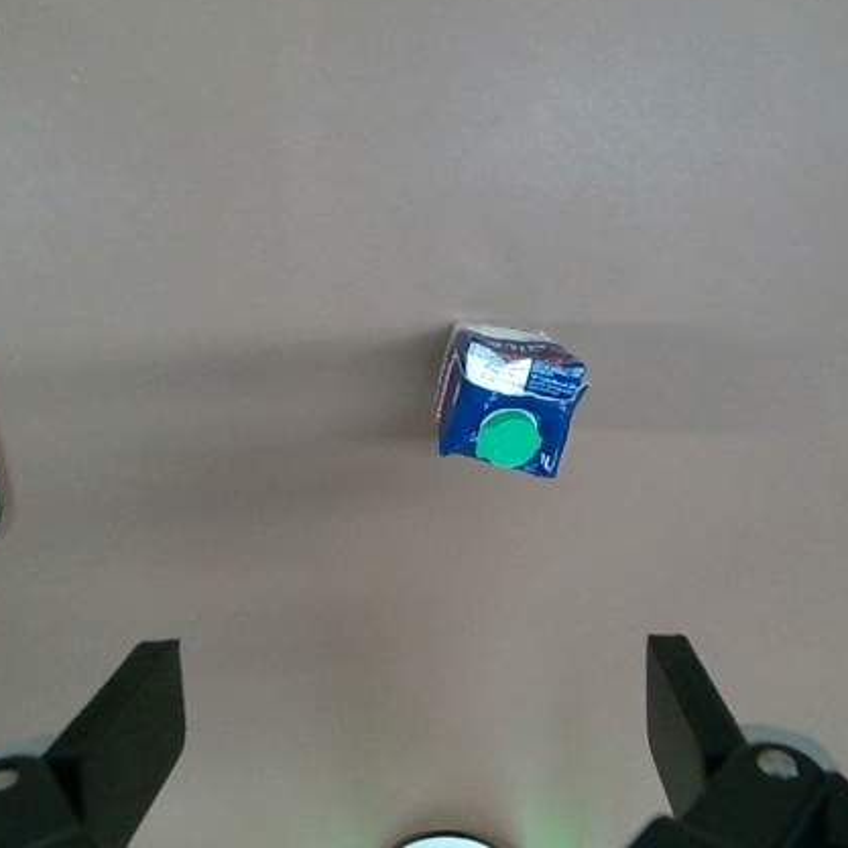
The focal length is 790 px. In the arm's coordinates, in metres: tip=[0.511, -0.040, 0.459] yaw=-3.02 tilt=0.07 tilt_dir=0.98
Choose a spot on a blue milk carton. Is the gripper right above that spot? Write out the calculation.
Blue milk carton: at (513, 385)
Spot straight below the gripper: (462, 395)
Offset right in the picture ≈ 0.027 m
Offset up in the picture ≈ 0.006 m
Picture right, in the arm's axes = (cos(yaw), sin(yaw)) = (cos(-3.02), sin(-3.02)) = (-0.993, -0.121)
Picture up, in the arm's axes = (-sin(yaw), cos(yaw)) = (0.121, -0.993)
Move = offset right * picture right + offset up * picture up = 0.027 * (-0.993, -0.121) + 0.006 * (0.121, -0.993) = (-0.026, -0.009) m
New position = tip + move = (0.511, -0.040) + (-0.026, -0.009) = (0.485, -0.049) m
Distance to move = sqrt((-0.026)^2 + (-0.009)^2) = 0.028 m
Lined up (within 0.02 m)? 0.028 >= 0.02, so no
